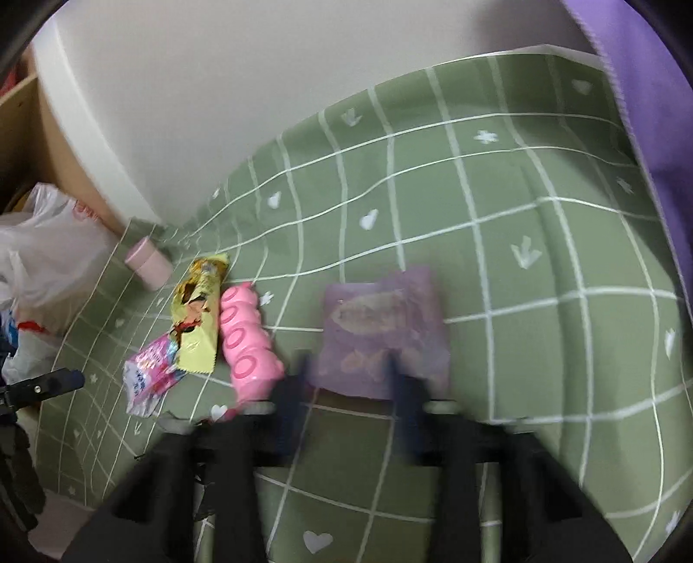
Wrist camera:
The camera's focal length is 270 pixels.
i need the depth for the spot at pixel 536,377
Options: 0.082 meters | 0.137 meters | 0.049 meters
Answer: 0.082 meters
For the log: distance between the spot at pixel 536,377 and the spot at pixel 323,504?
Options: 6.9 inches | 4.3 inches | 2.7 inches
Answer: 4.3 inches
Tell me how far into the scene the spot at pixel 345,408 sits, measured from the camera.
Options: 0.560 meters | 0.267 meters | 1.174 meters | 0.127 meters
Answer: 0.127 meters
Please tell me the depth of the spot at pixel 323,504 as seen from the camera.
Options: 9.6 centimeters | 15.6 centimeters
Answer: 9.6 centimeters
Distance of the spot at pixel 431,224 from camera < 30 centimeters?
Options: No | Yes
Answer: Yes
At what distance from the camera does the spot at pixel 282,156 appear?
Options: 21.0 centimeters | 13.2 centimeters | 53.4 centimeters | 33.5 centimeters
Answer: 21.0 centimeters
